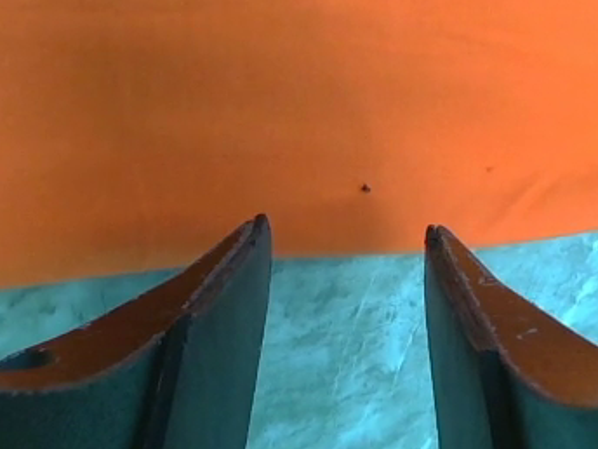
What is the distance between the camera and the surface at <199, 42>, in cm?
15.4
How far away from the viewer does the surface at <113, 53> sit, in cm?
14.6
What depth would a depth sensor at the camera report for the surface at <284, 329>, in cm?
19.7
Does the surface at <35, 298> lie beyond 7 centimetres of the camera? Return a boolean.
true
